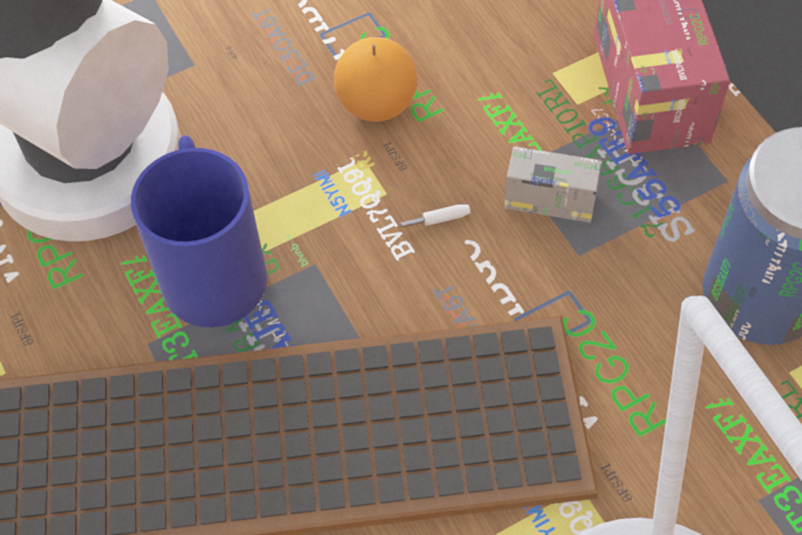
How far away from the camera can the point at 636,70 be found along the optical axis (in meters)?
0.92

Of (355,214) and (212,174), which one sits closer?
(212,174)

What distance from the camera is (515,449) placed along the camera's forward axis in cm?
83.3

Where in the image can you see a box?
(661, 71)

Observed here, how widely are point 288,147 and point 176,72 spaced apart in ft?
0.39

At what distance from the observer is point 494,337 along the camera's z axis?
87.5cm

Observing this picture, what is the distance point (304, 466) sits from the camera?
830mm

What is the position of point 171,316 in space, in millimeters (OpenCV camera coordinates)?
(-162, 35, 908)

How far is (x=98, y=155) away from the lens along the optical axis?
87.0 centimetres

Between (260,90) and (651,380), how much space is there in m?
0.38

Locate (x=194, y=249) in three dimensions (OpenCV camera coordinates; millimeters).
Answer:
(-131, -11, 813)

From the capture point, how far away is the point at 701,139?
0.97 metres

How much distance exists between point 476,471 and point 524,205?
0.701ft

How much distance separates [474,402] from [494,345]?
1.75 inches

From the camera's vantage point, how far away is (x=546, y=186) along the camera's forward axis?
913 mm

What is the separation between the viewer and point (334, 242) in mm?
937

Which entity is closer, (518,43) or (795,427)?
(795,427)

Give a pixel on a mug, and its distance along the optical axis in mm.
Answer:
(195, 211), 906 mm

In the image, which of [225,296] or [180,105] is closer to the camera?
[225,296]
